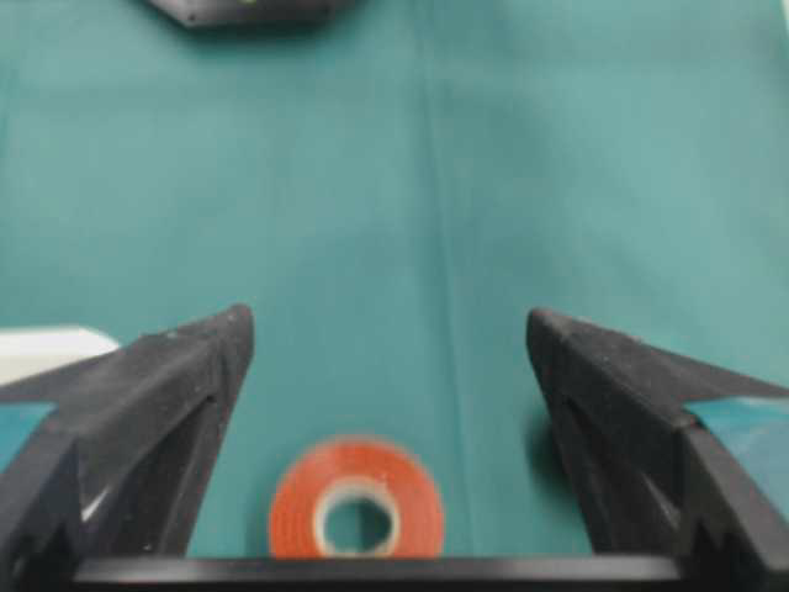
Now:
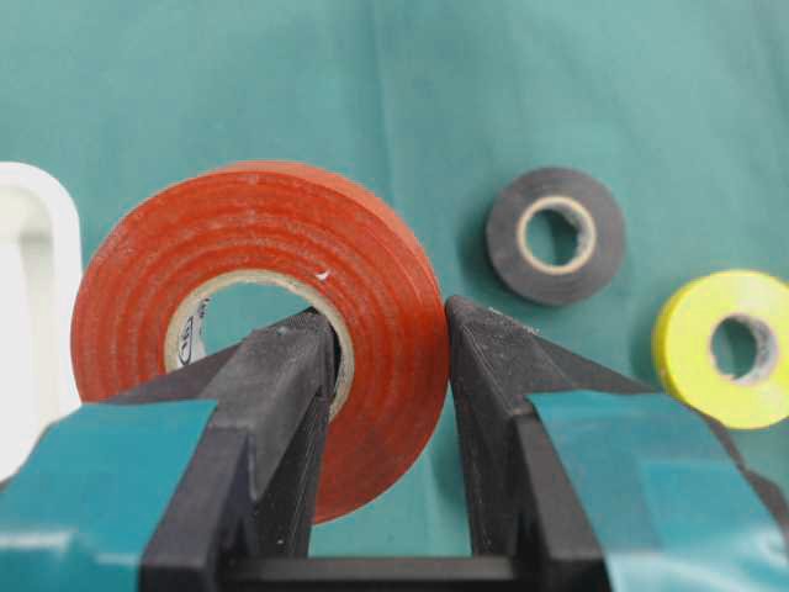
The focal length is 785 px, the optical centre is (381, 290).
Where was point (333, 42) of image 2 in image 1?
[401, 249]
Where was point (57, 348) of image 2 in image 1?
hidden
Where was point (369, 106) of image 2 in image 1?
[434, 308]
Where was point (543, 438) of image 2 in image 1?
on the gripper
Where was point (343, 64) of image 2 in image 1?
[410, 269]
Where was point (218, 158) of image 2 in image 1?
[282, 350]
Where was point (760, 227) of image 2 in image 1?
out of view
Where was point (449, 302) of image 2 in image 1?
moved
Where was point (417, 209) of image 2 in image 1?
[482, 410]
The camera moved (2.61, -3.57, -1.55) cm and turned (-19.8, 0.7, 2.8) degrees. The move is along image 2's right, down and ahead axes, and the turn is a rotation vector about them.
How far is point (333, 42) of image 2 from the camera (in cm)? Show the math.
Match in image 1: (401, 249)
Lens distortion: small
Corrected for the turn = (401, 249) rotated by (19.8, -0.7, -2.8) degrees = (383, -40)
Shift in y = -40 - 42 = -82 px
Pixels from centre = -40 - 290 = -330 px
Depth = (focal length · move down - pixels from centre · move ahead) / shift = (785 · (-3.57) - (-330) · (-1.55)) / (-82) = (-2802.45 - 511.5) / (-82) = -3313.95 / (-82) = 40.4 cm
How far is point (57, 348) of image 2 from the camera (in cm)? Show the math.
Match in image 1: hidden, so can't triangulate
Estimated depth ≈ 38.5 cm
